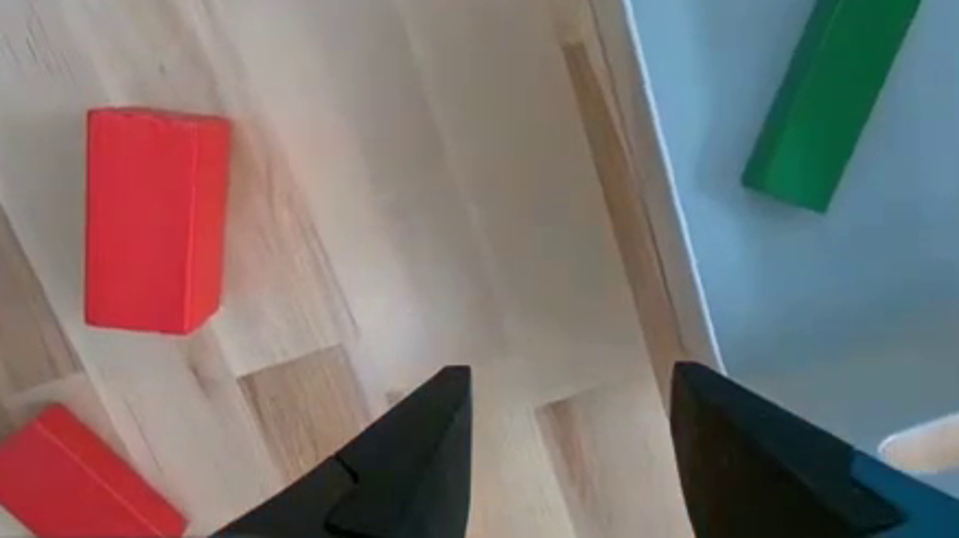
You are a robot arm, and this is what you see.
**To reach the orange-red block at x=156, y=149 from the image centre, should the gripper move towards or away from the image's right edge? Answer in JSON.**
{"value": "away from"}

**If the orange-red block at x=156, y=149 were shoved to the left across the picture, would it head toward the edge or the middle? Answer in JSON.**
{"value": "the edge"}

